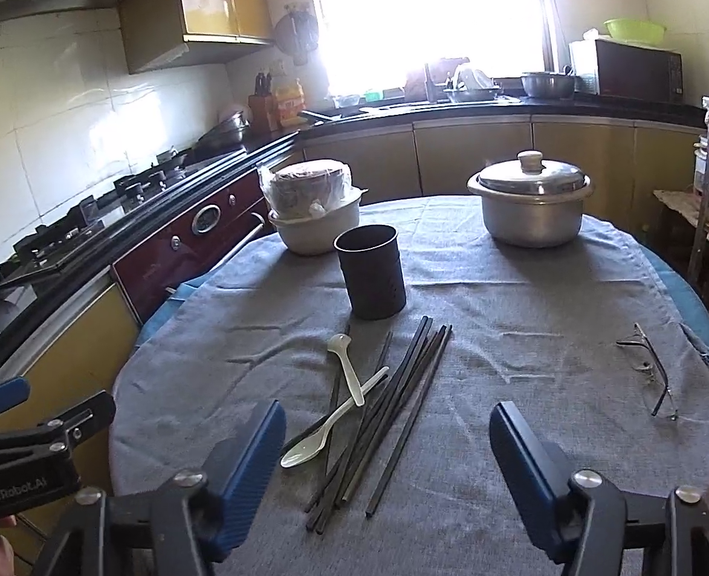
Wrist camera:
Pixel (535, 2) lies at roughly 129 cm from the camera.
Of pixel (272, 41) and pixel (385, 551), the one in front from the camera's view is pixel (385, 551).
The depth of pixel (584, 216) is 63 cm.
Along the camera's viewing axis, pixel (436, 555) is 21 cm out.
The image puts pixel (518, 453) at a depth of 9 cm.
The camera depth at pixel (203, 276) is 73 cm.
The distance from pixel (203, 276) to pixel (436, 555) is 67 cm.
